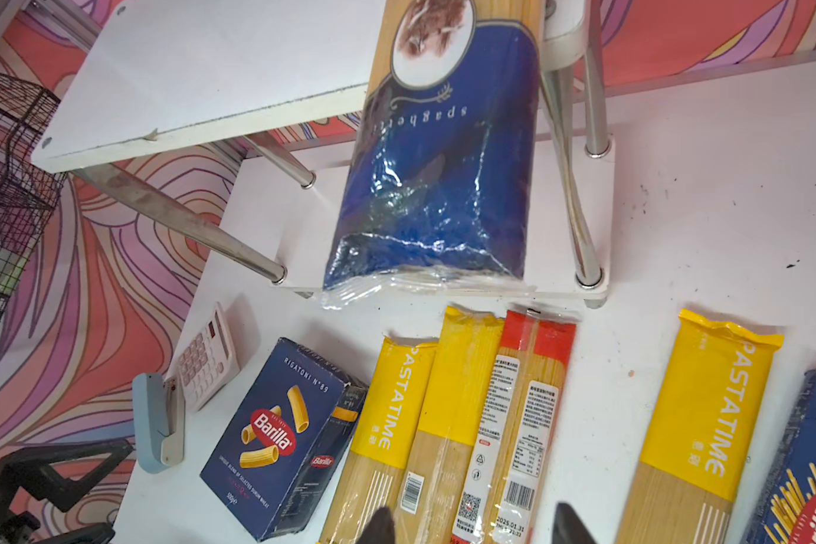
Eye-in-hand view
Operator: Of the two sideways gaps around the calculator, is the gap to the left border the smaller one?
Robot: yes
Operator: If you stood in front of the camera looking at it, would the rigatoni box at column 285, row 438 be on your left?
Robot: no
